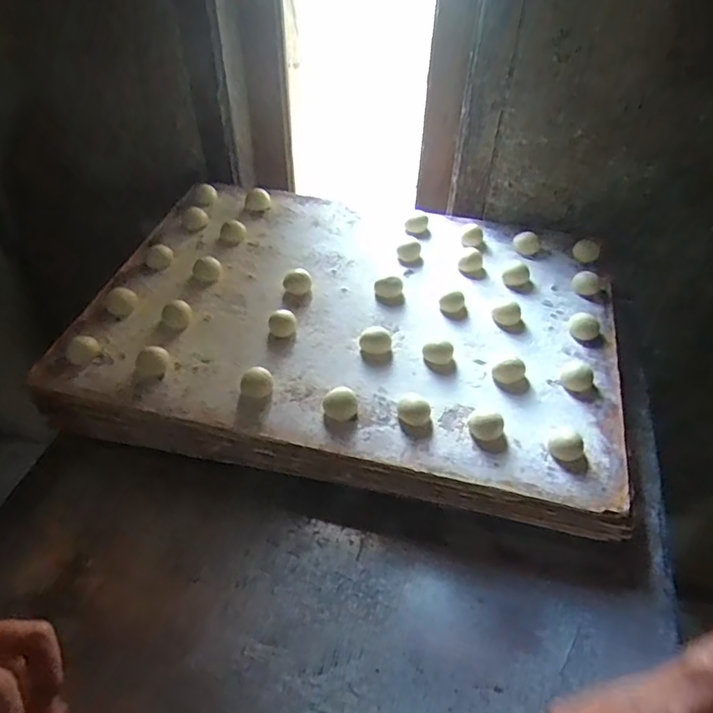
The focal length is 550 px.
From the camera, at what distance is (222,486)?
0.56 m

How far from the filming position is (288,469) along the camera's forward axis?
0.56m

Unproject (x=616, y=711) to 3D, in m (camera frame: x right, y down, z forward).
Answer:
(0.185, 0.252, 0.392)

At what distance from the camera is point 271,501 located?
1.795 ft

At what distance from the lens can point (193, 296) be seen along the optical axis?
67.9cm

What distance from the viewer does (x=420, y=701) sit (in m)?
0.43

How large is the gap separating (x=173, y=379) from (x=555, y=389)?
401mm

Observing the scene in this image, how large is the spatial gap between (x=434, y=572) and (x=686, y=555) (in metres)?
0.97

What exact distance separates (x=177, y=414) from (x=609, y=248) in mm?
631

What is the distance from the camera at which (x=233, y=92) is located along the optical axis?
854 millimetres

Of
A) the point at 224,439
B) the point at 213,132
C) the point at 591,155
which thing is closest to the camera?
the point at 224,439

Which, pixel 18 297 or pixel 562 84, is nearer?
pixel 562 84

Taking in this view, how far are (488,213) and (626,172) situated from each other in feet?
0.62

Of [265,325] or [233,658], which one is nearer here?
[233,658]

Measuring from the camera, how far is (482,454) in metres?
0.52

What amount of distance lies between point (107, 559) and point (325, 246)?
459 millimetres

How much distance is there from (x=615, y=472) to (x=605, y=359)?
0.15m

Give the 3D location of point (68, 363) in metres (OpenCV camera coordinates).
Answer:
(-0.310, 0.008, 0.594)

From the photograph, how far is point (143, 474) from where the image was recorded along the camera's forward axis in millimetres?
570

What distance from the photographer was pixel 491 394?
571mm

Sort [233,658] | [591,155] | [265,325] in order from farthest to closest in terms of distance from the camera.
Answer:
[591,155] → [265,325] → [233,658]

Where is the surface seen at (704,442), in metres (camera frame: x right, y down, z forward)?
(0.624, 0.154, 0.989)

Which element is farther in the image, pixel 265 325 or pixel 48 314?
pixel 48 314
